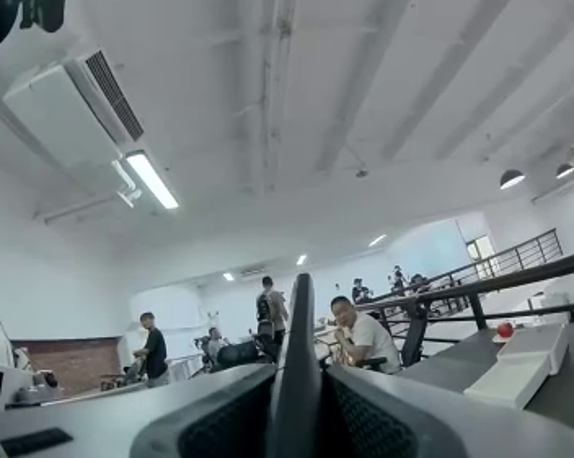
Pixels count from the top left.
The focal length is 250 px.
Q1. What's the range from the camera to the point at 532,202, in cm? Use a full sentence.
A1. Seen from the camera, the point at 532,202 lies at a depth of 550.9 cm.

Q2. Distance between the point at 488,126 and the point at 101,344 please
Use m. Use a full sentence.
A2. The 3D distance between the point at 488,126 and the point at 101,344 comes to 8.551 m.

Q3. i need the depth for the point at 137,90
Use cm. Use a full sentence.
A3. The estimated depth of the point at 137,90 from the camera is 224.3 cm.

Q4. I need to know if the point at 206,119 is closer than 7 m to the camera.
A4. Yes

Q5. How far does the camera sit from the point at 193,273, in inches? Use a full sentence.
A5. In this image, the depth of the point at 193,273 is roughly 173.0 in.

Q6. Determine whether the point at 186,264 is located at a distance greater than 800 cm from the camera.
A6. No

